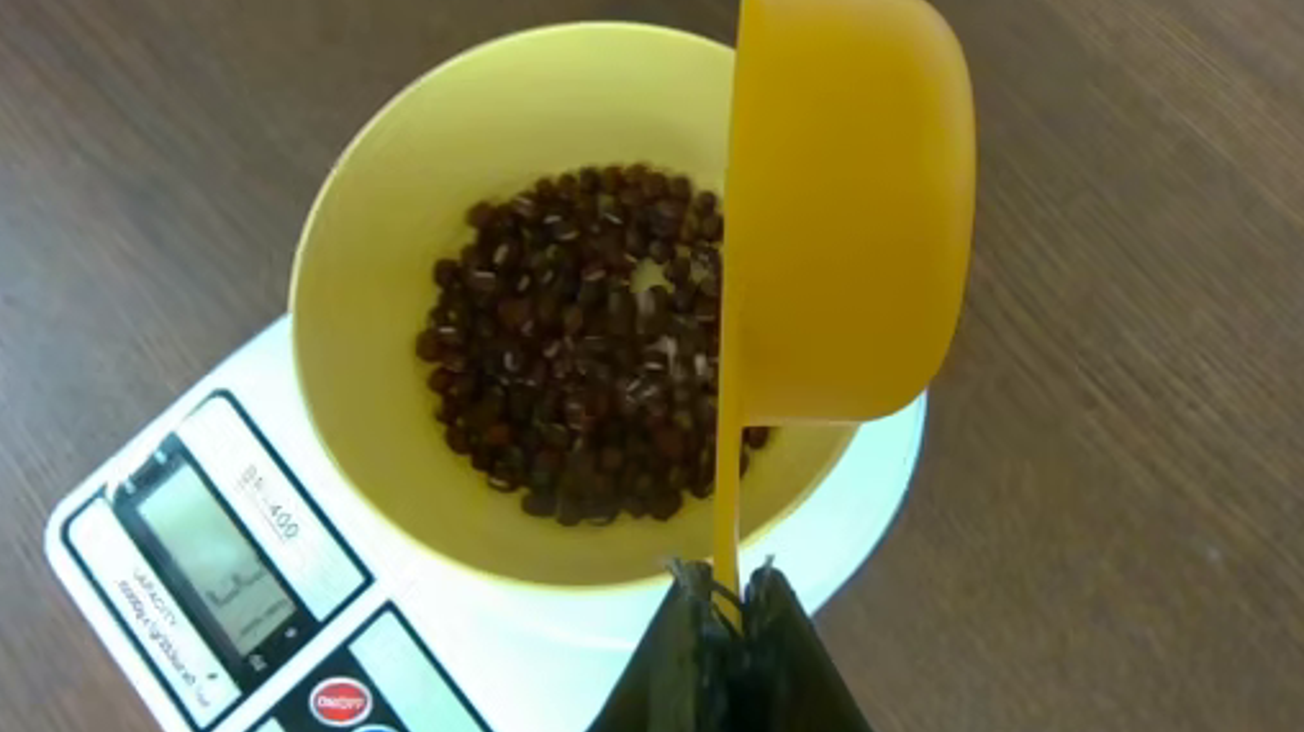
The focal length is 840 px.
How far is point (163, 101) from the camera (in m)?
0.270
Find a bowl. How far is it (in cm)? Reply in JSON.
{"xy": [571, 96], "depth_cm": 19.7}
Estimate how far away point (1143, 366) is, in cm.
25.5
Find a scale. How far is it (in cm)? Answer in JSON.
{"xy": [314, 648], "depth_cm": 20.4}
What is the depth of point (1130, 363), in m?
0.255
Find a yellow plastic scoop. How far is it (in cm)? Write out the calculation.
Pixel: (856, 145)
Opposite edges: (728, 282), (961, 291)
Apparent size = √((961 - 728)² + (291 - 282)²) = 233 px
Actual size ≈ 2.9 cm
Distance from the camera = focal length × actual size / apparent size = 840 × 2.9 / 233 = 10.5 cm
